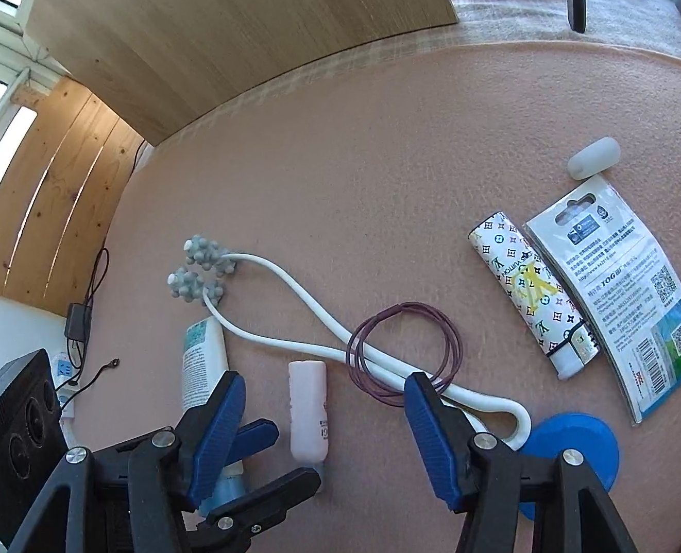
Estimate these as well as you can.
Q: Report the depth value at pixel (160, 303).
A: Depth: 11.4in.
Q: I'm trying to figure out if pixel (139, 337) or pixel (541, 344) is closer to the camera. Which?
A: The nearer one is pixel (541, 344).
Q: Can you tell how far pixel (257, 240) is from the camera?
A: It's about 9.2in away.
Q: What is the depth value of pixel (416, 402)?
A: 3.9in.
